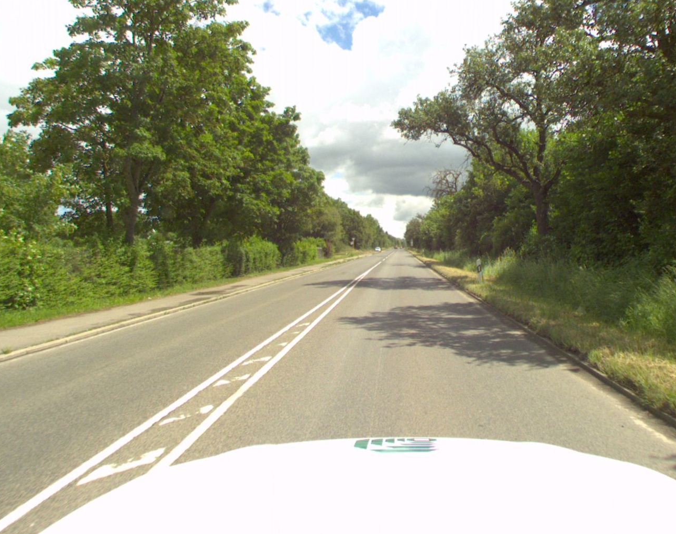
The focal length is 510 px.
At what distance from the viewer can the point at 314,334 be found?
9293 millimetres

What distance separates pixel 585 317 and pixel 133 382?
25.8 ft

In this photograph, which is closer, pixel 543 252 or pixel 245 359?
pixel 245 359

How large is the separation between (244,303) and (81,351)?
24.0 feet

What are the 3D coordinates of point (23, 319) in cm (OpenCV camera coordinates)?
(-729, 119, 1285)

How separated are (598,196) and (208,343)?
38.3ft

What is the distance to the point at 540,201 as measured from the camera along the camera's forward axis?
69.8ft

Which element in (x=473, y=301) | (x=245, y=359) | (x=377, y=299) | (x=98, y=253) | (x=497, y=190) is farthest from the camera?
(x=497, y=190)

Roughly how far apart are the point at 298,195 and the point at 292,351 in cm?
3574

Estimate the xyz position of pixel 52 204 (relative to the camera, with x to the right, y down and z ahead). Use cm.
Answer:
(-865, -192, 1658)

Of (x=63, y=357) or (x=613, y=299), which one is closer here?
(x=63, y=357)

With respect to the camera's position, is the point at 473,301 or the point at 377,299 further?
the point at 377,299

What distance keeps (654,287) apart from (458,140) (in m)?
14.7

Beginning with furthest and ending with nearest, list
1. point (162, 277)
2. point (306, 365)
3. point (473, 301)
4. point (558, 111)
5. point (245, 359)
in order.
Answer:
1. point (162, 277)
2. point (473, 301)
3. point (558, 111)
4. point (245, 359)
5. point (306, 365)

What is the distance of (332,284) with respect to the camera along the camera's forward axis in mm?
22723

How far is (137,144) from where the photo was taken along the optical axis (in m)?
17.1

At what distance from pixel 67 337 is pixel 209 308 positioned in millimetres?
5045

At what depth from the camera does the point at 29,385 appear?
22.5 feet

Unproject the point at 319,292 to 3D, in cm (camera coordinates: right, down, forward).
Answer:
(-56, 90, 1853)

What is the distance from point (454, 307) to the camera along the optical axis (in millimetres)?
12885

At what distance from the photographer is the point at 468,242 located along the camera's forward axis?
44.0 metres

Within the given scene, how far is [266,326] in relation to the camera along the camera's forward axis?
35.0ft

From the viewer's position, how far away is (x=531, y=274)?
15517 mm
